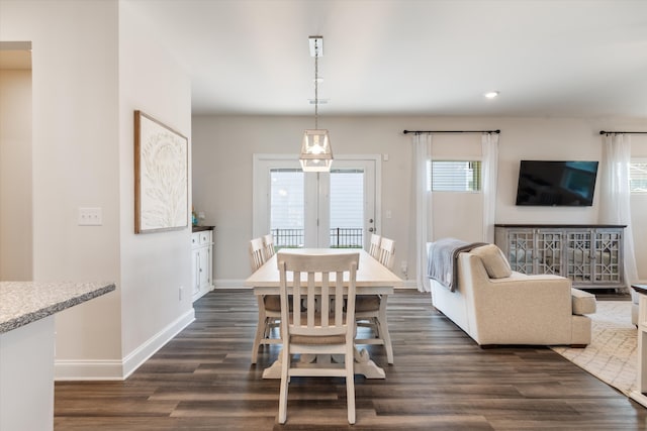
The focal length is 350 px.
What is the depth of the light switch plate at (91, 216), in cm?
238.1
